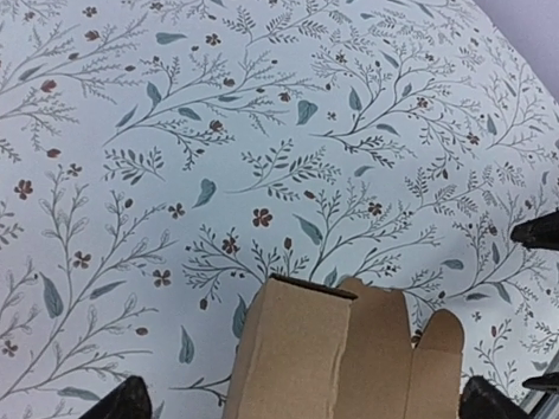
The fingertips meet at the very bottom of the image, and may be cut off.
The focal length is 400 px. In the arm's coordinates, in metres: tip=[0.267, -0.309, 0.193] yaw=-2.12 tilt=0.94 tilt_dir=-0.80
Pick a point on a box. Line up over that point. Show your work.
Box: pixel (309, 394)
Spot straight below the gripper: (237, 393)
Error right in the picture ≈ 0.036 m
Error up in the picture ≈ 0.000 m
Picture right, in the arm's axes = (cos(yaw), sin(yaw)) = (cos(-2.12), sin(-2.12)) = (-0.522, -0.853)
Picture up, in the arm's axes = (-sin(yaw), cos(yaw)) = (0.853, -0.522)
Move = error right × picture right + error up × picture up = 0.036 × (-0.522, -0.853) + 0.000 × (0.853, -0.522) = (-0.019, -0.031) m
New position = tip + move = (0.267, -0.309) + (-0.019, -0.031) = (0.248, -0.340) m
Length of the move = √((-0.019)² + (-0.031)²) = 0.036 m
Lined up before the move (within 0.02 m)? 0.036 ≥ 0.02, so no
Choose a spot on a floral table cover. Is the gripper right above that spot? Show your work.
Floral table cover: pixel (174, 118)
Spot straight below the gripper: (237, 393)
Error right in the picture ≈ -0.057 m
Error up in the picture ≈ 0.217 m
Picture right, in the arm's axes = (cos(yaw), sin(yaw)) = (cos(-2.12), sin(-2.12)) = (-0.522, -0.853)
Picture up, in the arm's axes = (-sin(yaw), cos(yaw)) = (0.853, -0.522)
Move = error right × picture right + error up × picture up = -0.057 × (-0.522, -0.853) + 0.217 × (0.853, -0.522) = (0.215, -0.065) m
New position = tip + move = (0.267, -0.309) + (0.215, -0.065) = (0.482, -0.374) m
Length of the move = √(0.215² + (-0.065)²) = 0.225 m
Lined up (within 0.02 m)? 0.225 ≥ 0.02, so no
